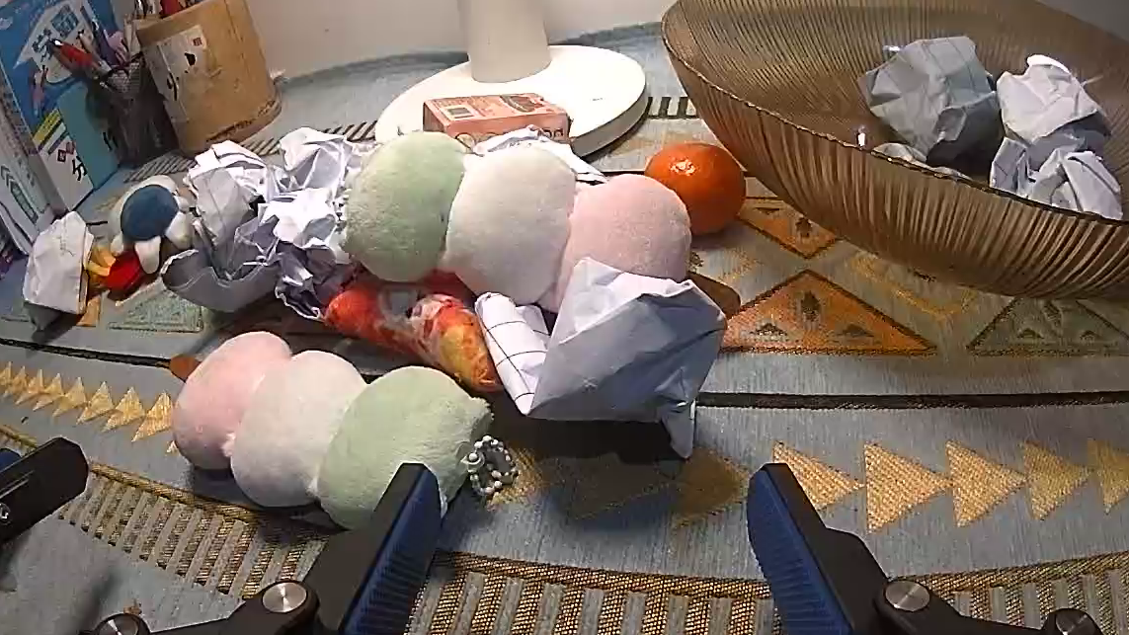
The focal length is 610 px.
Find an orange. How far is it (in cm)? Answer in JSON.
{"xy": [705, 178], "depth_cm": 21.9}
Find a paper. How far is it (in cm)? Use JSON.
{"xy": [633, 348], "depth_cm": 13.3}
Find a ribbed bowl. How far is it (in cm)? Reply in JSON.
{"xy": [770, 53], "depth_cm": 29.1}
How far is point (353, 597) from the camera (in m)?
0.076
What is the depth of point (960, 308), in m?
0.191
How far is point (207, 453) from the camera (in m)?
0.166
